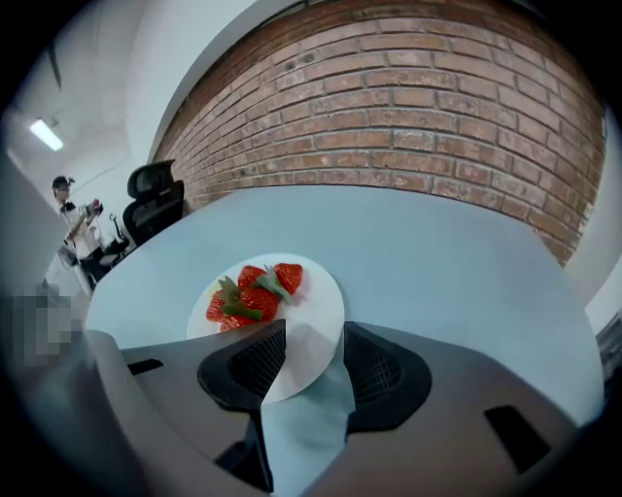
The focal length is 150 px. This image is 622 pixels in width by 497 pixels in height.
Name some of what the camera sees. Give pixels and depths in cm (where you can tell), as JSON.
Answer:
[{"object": "plate", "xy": [313, 312], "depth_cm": 12.7}, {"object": "strawberries", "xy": [255, 293]}, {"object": "person", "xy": [77, 221]}]

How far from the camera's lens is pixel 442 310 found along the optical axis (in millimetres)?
113

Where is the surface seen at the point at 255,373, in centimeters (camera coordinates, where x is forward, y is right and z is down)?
(6.8, -3.3, 7.3)

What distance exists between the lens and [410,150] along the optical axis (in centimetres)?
31.3

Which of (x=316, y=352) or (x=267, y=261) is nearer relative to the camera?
(x=316, y=352)

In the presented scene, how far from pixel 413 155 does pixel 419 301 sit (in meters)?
0.40

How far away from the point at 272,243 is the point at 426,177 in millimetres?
445

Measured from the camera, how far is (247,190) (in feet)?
2.09

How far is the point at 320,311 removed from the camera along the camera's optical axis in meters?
0.12

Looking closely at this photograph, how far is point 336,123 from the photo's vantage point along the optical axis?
36.2 cm

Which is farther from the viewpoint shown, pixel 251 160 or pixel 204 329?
pixel 251 160

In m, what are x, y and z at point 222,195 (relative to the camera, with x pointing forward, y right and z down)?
(0.864, -0.602, -0.361)

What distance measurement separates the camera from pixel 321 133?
1.315ft

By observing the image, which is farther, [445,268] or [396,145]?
[396,145]

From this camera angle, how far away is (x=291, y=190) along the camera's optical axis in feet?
1.66

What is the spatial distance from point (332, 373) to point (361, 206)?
0.32m

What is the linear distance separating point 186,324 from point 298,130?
589 millimetres

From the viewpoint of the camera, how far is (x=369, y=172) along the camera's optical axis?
1.331ft
